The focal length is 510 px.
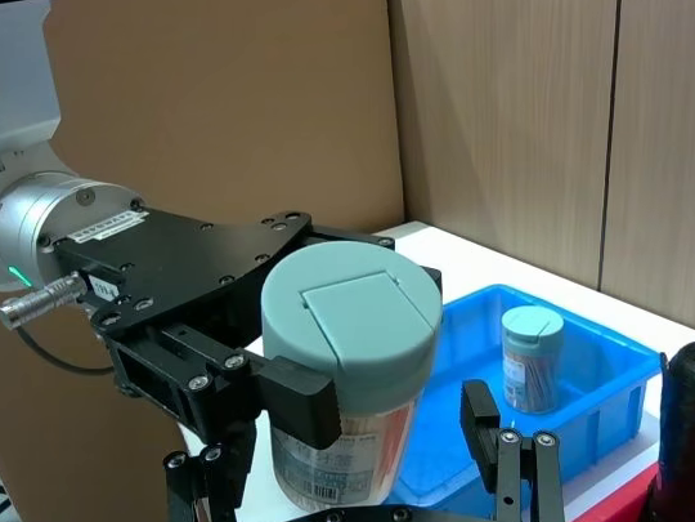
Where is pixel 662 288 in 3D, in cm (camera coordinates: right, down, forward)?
(34.4, 2.9, 55.3)

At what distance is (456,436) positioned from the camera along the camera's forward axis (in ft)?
1.432

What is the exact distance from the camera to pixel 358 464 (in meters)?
0.148

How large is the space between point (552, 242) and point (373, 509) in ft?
2.018

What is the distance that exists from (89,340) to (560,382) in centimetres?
59.0

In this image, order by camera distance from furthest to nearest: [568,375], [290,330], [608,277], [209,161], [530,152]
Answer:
[209,161] > [530,152] > [608,277] > [568,375] > [290,330]

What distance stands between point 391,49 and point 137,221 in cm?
71.1

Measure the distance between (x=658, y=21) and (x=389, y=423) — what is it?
51.5cm

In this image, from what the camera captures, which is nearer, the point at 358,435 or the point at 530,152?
the point at 358,435

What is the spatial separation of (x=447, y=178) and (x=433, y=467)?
508 millimetres

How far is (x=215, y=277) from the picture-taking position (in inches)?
6.36

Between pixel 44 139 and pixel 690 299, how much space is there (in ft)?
1.937

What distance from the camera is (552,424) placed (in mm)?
339

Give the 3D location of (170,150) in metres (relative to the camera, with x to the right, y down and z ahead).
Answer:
(-0.245, -0.153, 0.693)

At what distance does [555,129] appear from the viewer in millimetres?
607

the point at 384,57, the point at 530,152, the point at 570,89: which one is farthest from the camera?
the point at 384,57

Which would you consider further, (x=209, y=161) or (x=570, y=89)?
(x=209, y=161)

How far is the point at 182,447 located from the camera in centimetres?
80.9

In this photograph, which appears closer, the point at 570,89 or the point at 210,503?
the point at 210,503

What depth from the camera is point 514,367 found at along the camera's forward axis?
0.432m

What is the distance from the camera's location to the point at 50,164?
243 mm

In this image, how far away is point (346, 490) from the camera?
15.8 centimetres

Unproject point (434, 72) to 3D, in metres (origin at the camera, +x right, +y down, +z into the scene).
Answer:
(0.132, -0.285, 0.758)
